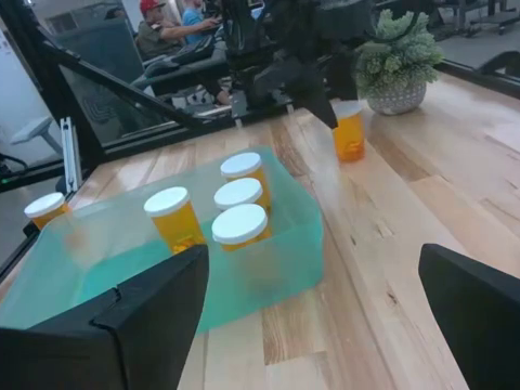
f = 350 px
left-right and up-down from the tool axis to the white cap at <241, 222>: Left: 4.3 centimetres, then down: 5.8 centimetres
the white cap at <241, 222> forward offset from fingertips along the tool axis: 15.1 centimetres
